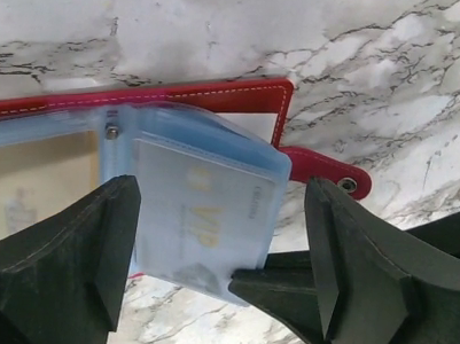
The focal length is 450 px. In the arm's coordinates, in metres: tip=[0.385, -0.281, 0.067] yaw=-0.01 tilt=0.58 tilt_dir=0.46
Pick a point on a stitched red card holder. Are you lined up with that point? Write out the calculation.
Stitched red card holder: at (157, 94)
Going straight down, the gripper lands at: (195, 155)
Error right in the image ≈ -0.002 m
Error up in the image ≈ 0.013 m
Image right, in the arm's axes = (cos(yaw), sin(yaw)) = (cos(-0.01), sin(-0.01)) = (1.000, -0.010)
Image up, in the arm's axes = (-sin(yaw), cos(yaw)) = (0.010, 1.000)
Move = error right × image right + error up × image up = -0.002 × (1.000, -0.010) + 0.013 × (0.010, 1.000) = (-0.002, 0.013) m
Goal = tip + move = (0.385, -0.281) + (-0.002, 0.013) = (0.383, -0.268) m
Distance to move = √((-0.002)² + 0.013²) = 0.013 m
Lined up (within 0.02 m)? 0.013 < 0.02, so yes
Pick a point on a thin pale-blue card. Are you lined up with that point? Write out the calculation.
Thin pale-blue card: at (203, 217)
Going straight down, the gripper lands at: (195, 155)
Error right in the image ≈ 0.001 m
Error up in the image ≈ -0.030 m
Image right, in the arm's axes = (cos(yaw), sin(yaw)) = (cos(-0.01), sin(-0.01)) = (1.000, -0.010)
Image up, in the arm's axes = (-sin(yaw), cos(yaw)) = (0.010, 1.000)
Move = error right × image right + error up × image up = 0.001 × (1.000, -0.010) + (-0.030) × (0.010, 1.000) = (0.001, -0.030) m
Goal = tip + move = (0.385, -0.281) + (0.001, -0.030) = (0.386, -0.311) m
Distance to move = √(0.001² + (-0.030)²) = 0.030 m
Lined up (within 0.02 m)? 0.030 ≥ 0.02, so no
